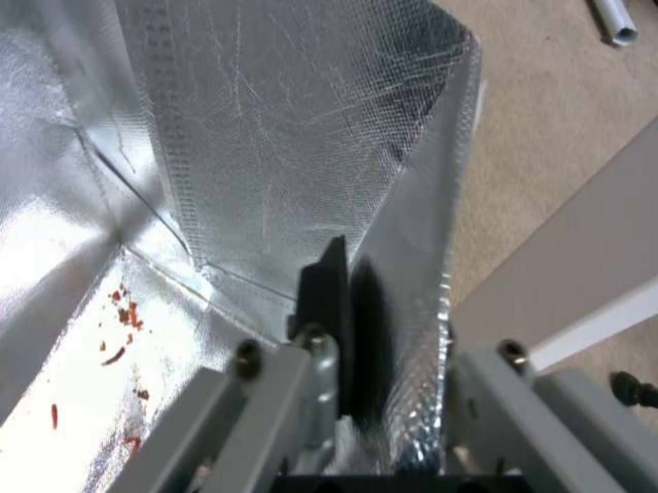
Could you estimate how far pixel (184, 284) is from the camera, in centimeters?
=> It's about 30.8 centimeters away.
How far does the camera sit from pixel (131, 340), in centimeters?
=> It's about 29.1 centimeters away.
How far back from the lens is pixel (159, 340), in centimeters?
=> About 29.6 centimeters from the camera.
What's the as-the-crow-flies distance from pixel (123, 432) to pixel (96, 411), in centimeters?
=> Estimated: 2.5 centimeters.
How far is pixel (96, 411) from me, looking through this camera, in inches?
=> Pixel (96, 411) sits about 10.5 inches away.
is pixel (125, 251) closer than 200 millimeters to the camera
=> no
